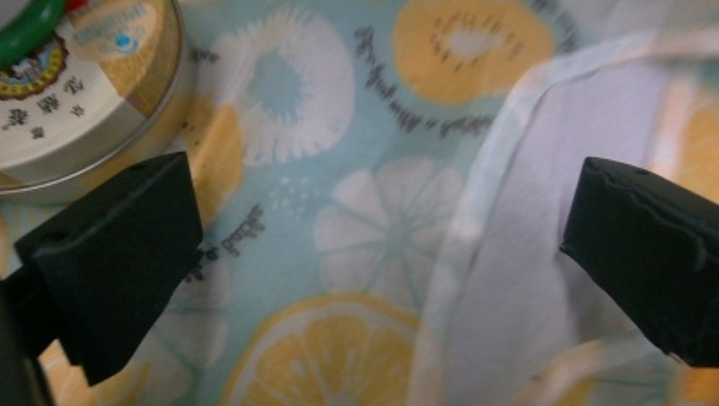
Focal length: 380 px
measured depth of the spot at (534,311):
3.7 in
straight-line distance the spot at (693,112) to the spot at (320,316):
4.9 in
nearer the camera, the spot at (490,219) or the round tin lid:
the round tin lid
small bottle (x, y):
not in view
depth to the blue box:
blue box not visible
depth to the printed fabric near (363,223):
3.8 in
